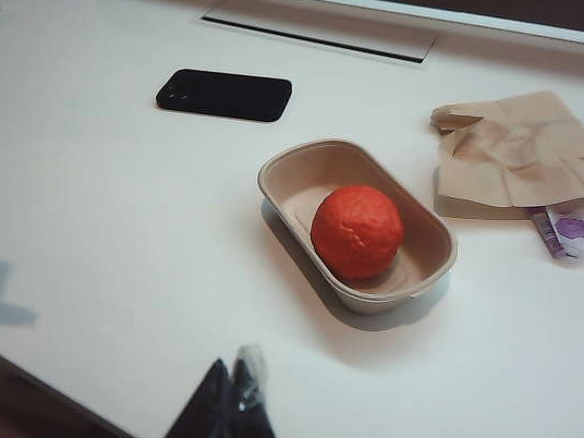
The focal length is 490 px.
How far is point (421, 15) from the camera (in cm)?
78.7
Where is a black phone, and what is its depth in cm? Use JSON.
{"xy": [224, 94], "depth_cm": 62.7}
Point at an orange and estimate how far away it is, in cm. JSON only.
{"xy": [357, 230], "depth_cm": 37.8}
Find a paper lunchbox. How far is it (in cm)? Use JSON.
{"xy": [284, 170], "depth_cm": 47.7}
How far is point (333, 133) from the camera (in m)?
0.575
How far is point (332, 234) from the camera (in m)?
0.384
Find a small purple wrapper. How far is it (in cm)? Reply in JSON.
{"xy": [579, 230], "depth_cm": 43.8}
